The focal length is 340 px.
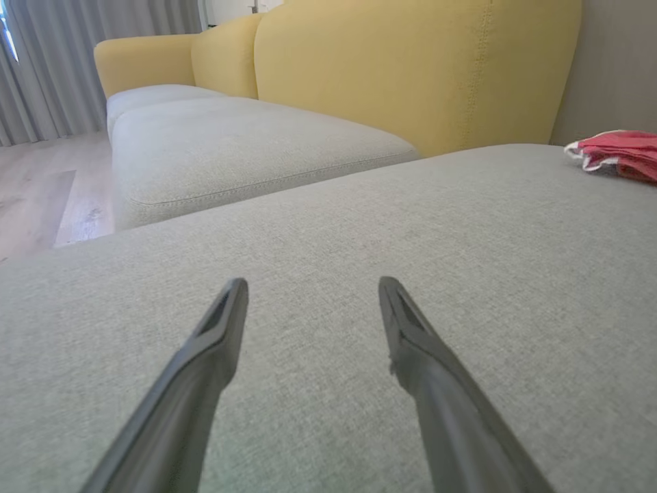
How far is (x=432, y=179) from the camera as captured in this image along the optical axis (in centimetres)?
34.3

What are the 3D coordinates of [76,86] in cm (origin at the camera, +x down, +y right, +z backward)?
(-135.6, -211.9, -270.3)

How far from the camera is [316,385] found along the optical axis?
0.128 meters

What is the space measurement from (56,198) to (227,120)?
121.2cm

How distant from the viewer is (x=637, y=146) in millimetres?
326

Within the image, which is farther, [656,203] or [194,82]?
[194,82]

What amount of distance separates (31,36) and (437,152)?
3.390 m

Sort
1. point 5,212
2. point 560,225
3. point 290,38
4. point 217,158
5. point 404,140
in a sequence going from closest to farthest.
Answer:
point 560,225 → point 217,158 → point 404,140 → point 290,38 → point 5,212

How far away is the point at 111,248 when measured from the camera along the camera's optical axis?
0.784 ft

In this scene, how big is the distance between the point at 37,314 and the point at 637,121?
95.1 centimetres

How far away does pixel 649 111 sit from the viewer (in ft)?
2.119

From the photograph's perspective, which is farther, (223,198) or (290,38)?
(290,38)

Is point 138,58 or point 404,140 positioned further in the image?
point 138,58

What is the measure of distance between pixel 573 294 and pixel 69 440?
232 millimetres

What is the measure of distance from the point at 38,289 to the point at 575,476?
0.905ft

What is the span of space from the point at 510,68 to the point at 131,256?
0.684 meters

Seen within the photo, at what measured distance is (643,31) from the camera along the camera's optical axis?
617 mm

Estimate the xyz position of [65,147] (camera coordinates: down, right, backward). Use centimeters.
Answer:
(-73.3, -193.5, -234.8)

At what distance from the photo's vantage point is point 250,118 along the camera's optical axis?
796 mm

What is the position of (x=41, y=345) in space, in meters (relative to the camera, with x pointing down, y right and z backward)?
(0.047, -0.137, -0.148)

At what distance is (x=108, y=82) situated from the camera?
2180 mm

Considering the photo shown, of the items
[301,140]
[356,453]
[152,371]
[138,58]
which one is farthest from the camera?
[138,58]

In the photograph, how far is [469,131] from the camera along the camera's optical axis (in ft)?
2.166
